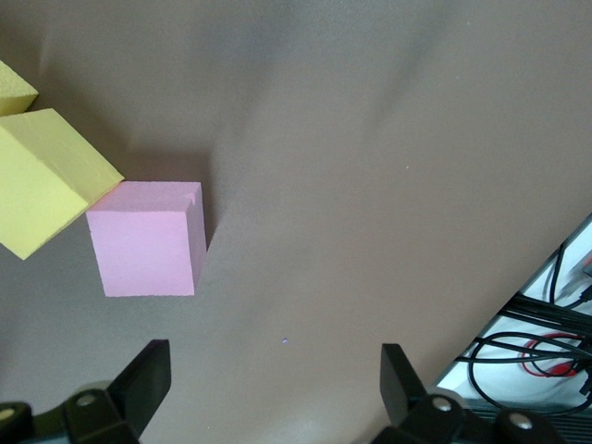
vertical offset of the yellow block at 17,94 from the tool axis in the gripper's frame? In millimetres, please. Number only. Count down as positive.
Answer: -137
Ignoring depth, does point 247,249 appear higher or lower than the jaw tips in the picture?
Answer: higher
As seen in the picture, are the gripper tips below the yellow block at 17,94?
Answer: yes
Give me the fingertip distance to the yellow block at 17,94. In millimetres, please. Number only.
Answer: 221
